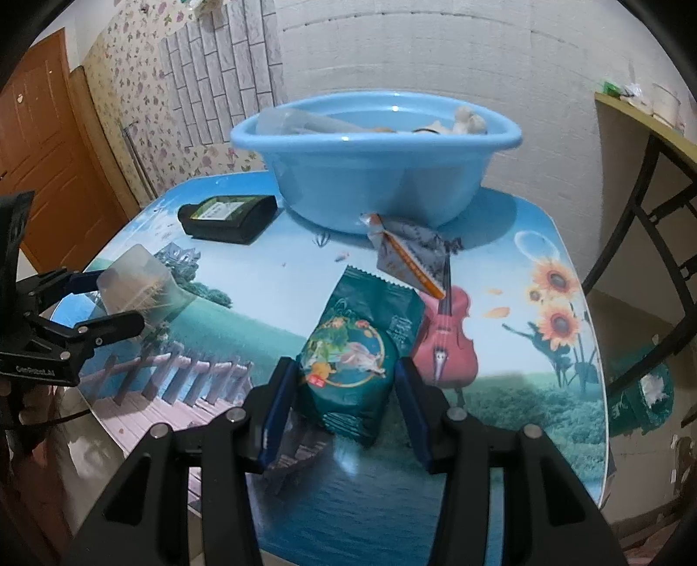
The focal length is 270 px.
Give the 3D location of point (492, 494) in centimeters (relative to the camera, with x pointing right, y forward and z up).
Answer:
(6.9, 8.4, -9.4)

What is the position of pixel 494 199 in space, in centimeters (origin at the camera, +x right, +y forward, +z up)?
(16.6, 25.1, 10.5)

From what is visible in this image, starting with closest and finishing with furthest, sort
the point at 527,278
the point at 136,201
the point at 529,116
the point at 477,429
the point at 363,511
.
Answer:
the point at 477,429
the point at 363,511
the point at 527,278
the point at 529,116
the point at 136,201

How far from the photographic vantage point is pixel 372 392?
0.366 feet

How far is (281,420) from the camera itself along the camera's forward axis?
84 millimetres

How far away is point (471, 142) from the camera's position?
0.114 m

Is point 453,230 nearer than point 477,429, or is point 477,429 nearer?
point 477,429

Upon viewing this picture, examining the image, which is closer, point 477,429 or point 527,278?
point 477,429

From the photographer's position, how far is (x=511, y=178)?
60.4 centimetres

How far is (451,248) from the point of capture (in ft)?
0.653

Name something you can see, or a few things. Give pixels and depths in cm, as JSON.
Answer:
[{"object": "crumpled wrapper", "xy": [410, 253], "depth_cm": 16.2}, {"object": "blue basin", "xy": [375, 174], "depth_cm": 14.8}]

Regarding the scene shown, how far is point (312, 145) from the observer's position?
4.79 inches

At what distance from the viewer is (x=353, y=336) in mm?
128

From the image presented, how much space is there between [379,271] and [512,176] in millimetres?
687

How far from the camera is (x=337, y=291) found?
14.5 cm

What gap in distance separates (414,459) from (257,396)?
0.077 metres

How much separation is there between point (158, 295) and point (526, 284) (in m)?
0.275

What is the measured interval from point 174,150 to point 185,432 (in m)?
1.459
